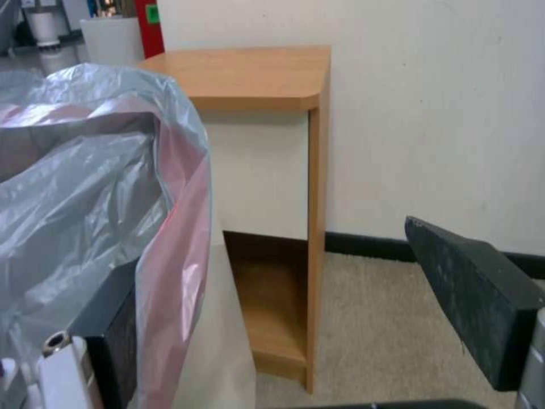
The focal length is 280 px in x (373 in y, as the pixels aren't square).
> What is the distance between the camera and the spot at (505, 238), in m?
0.754 m
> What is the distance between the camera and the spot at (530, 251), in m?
0.758 m
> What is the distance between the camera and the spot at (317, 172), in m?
0.389 m
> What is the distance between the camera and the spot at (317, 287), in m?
0.513 m
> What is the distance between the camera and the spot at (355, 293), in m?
0.744 m
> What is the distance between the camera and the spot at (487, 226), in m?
0.751 m
